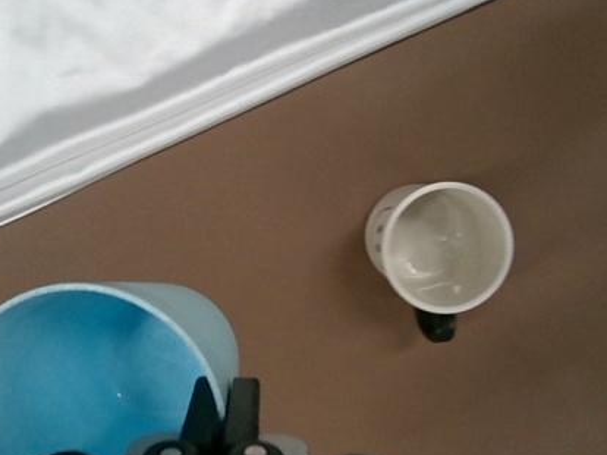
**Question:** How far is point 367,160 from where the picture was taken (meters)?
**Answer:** 0.487

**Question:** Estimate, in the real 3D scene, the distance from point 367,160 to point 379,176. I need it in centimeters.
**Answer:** 1.7

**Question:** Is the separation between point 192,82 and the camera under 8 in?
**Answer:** No

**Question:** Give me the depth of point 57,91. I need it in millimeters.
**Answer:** 454

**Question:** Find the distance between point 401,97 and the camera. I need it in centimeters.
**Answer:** 48.5

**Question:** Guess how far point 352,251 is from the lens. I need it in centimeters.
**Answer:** 49.5

